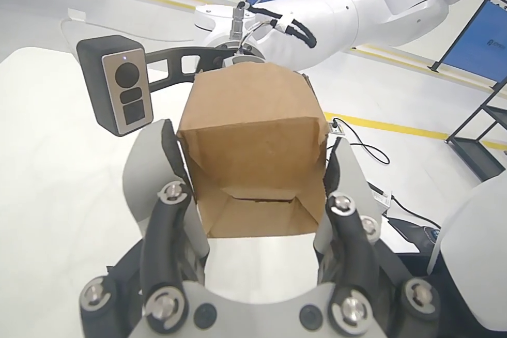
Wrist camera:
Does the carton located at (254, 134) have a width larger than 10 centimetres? No
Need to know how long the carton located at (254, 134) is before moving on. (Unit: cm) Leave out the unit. 9.5
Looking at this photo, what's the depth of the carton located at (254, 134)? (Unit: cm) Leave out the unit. 10.7
